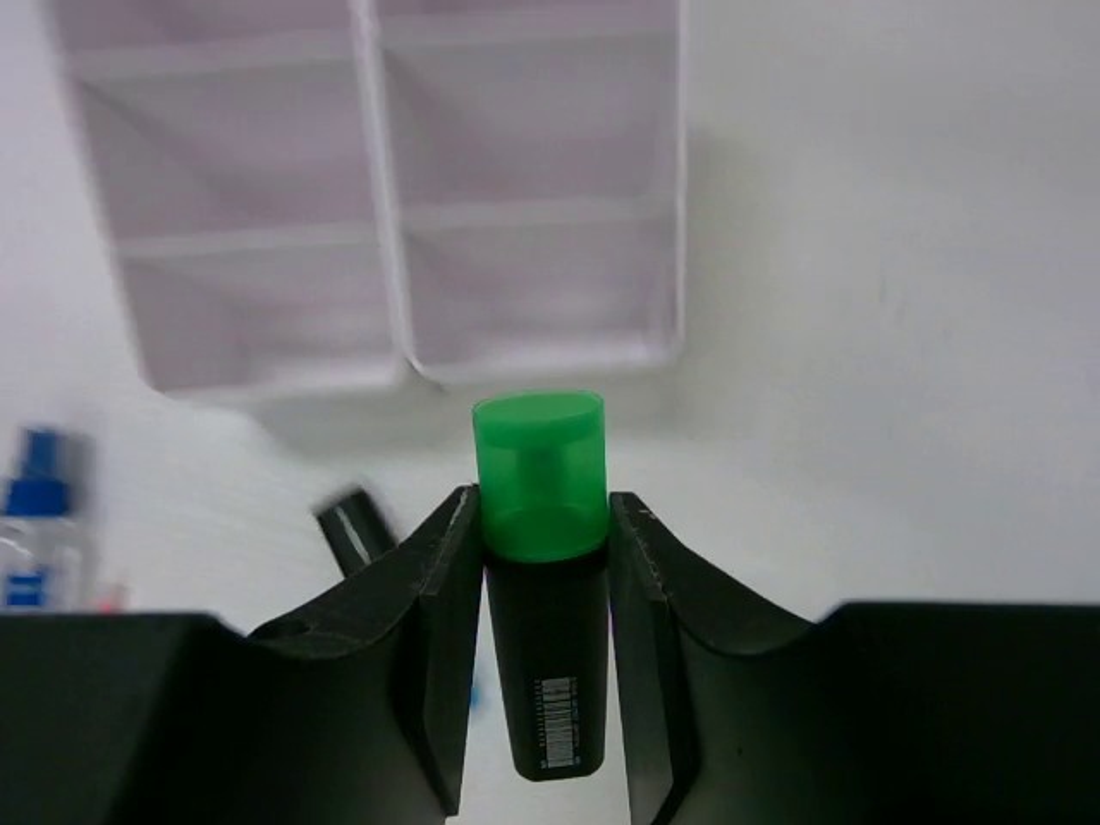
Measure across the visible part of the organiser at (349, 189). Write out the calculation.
True size ~ 19.4 cm
Edges: (100, 201), (683, 201)
Size in the image = 683 - 100 = 583 px
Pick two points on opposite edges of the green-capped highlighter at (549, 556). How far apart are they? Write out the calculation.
True size ~ 8.4 cm
Edges: (536, 392), (568, 777)
Size in the image = sqrt((568 - 536)**2 + (777 - 392)**2) = 386 px
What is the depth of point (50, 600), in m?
0.294
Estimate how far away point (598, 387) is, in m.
0.308
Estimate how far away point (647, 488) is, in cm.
30.2
